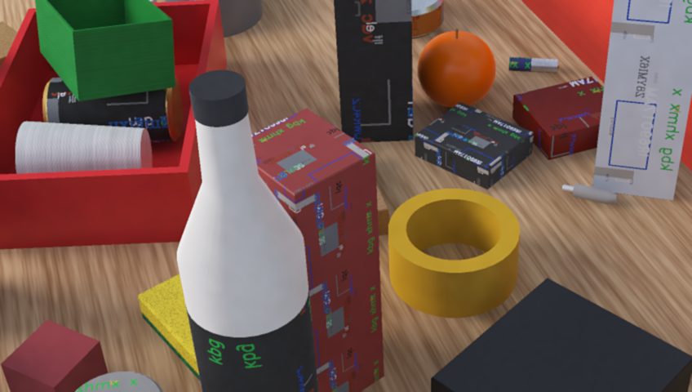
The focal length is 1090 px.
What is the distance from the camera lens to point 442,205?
0.900 m

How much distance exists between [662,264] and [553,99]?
0.718 ft

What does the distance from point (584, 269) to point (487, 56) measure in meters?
0.258

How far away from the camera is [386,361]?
822 millimetres

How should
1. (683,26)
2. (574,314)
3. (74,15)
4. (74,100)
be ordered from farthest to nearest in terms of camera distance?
(74,15) → (74,100) → (683,26) → (574,314)

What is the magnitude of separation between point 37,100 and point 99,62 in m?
0.197

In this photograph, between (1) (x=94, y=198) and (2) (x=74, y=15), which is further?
(2) (x=74, y=15)

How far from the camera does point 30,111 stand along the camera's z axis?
110.5 centimetres

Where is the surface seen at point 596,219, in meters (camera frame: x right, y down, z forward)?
(0.217, 0.020, 0.941)

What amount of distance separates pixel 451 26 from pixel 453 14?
1.11 inches

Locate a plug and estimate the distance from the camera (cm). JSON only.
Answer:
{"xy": [592, 193], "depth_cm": 95.3}

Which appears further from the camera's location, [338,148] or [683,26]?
[683,26]

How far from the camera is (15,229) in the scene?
0.935 m

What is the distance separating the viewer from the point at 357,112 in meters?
1.026

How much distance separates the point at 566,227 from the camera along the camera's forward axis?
0.935 metres

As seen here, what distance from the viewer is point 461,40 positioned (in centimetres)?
105.1

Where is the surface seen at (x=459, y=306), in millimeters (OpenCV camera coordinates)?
(88, 86, 847)

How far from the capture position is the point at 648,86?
89.3 cm
